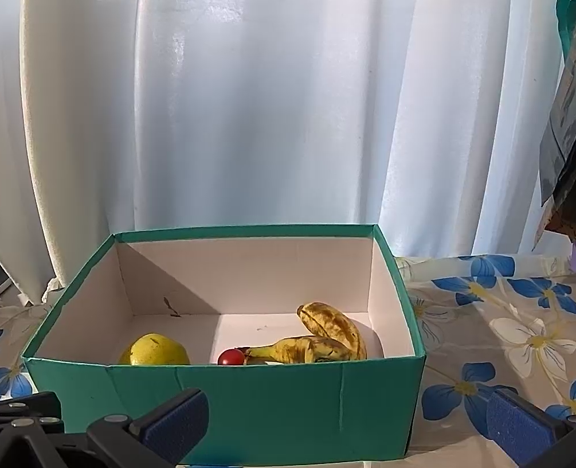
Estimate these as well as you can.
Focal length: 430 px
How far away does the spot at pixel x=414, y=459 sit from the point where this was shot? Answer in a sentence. The spot at pixel x=414, y=459 sits about 29.1 centimeters away.
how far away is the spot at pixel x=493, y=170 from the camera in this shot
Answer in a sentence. It's about 56.0 centimeters away.
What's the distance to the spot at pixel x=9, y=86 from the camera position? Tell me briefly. Somewhere near 47.1 centimeters.
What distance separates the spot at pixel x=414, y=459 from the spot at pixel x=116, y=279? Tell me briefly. roughly 35.1 centimeters
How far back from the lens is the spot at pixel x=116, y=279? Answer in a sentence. Its depth is about 44.3 centimeters.
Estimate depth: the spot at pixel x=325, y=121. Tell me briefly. 54.2 centimeters, roughly.
